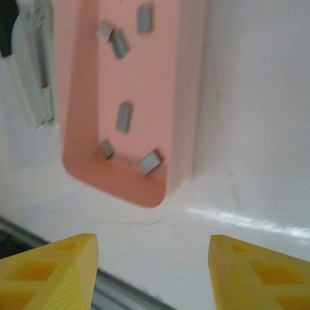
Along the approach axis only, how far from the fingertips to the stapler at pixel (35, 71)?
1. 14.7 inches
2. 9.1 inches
2

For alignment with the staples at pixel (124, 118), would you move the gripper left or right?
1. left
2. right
1

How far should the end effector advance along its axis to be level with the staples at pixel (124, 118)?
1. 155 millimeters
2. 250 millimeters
1

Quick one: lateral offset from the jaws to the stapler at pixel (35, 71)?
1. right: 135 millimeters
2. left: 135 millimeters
2

